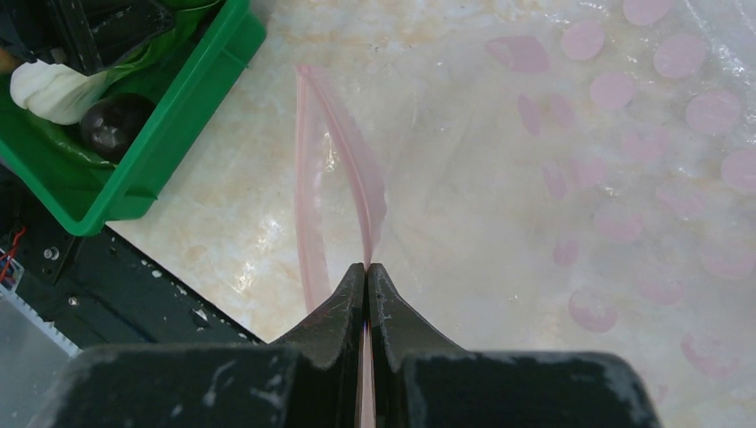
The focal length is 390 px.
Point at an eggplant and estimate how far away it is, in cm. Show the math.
Position in the image: (114, 119)
Edges: (94, 150), (131, 93)
Size in pixels = √((131 - 94)² + (150 - 93)²) = 68 px
Actual size ≈ 5.6 cm
Distance from the camera = focal length × actual size / size in pixels = 390 × 5.6 / 68 = 32.1 cm
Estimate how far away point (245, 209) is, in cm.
34.4
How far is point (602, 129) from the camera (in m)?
0.271
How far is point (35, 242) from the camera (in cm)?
39.8
